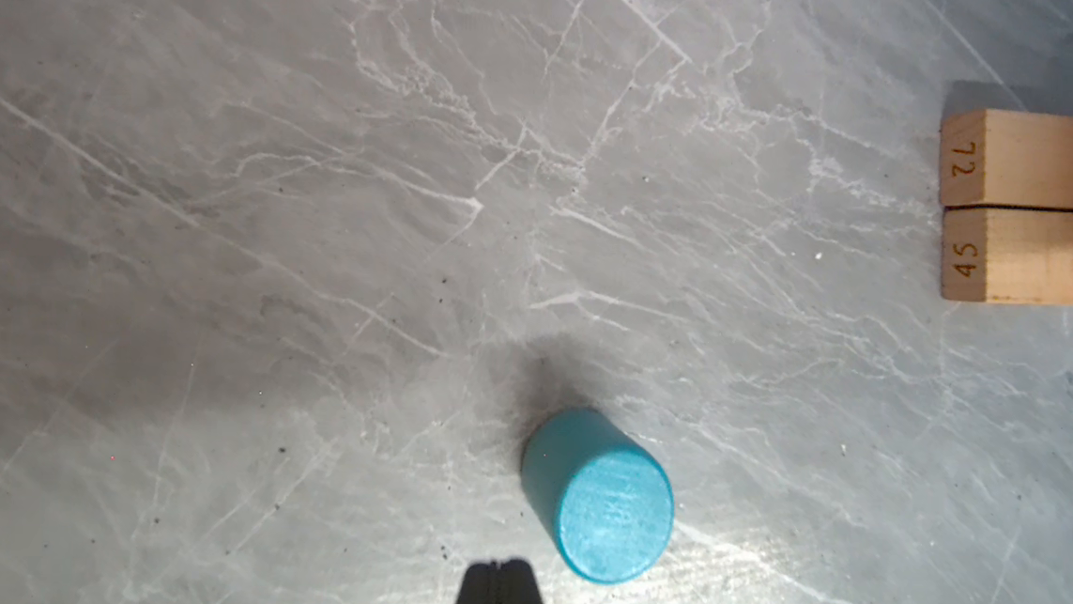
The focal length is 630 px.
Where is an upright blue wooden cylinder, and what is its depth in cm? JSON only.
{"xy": [600, 500], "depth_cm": 13.7}
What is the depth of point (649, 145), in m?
0.172
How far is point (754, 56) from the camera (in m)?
0.178
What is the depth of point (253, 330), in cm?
15.3
